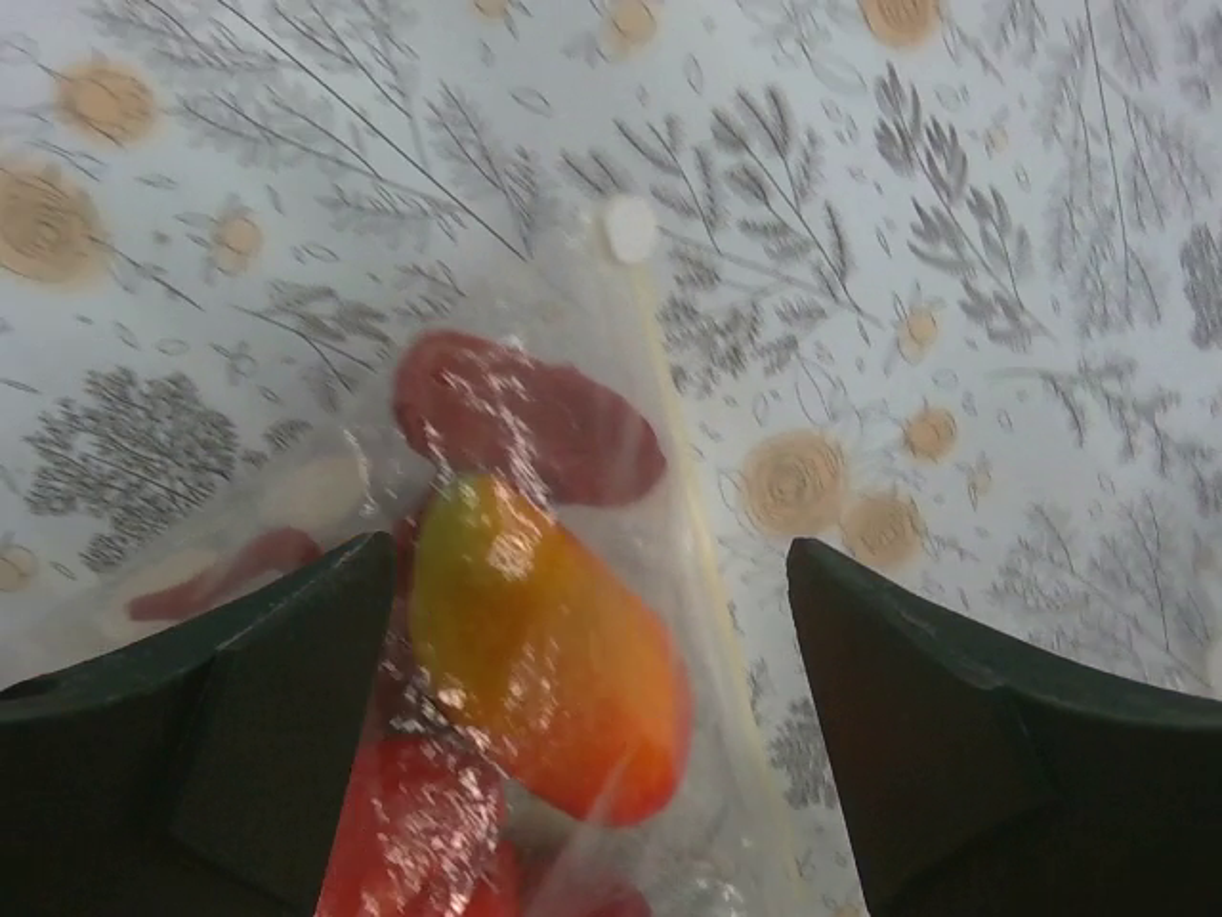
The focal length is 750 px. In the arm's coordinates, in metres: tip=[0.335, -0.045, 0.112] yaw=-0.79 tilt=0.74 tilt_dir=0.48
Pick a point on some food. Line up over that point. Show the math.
Food: at (537, 648)
Where the gripper would land: (547, 506)
Gap right in the image ~ -0.005 m
Gap up in the image ~ -0.032 m
Image right, in the arm's axes = (cos(yaw), sin(yaw)) = (cos(-0.79), sin(-0.79)) = (0.704, -0.710)
Image up, in the arm's axes = (-sin(yaw), cos(yaw)) = (0.710, 0.704)
Move = gap right * image right + gap up * image up = -0.005 * (0.704, -0.710) + (-0.032) * (0.710, 0.704) = (-0.026, -0.019) m
Goal = tip + move = (0.335, -0.045) + (-0.026, -0.019) = (0.309, -0.064) m
Length of the move = sqrt((-0.026)**2 + (-0.019)**2) = 0.032 m
Lined up before the move (within 0.02 m)? 0.032 >= 0.02, so no
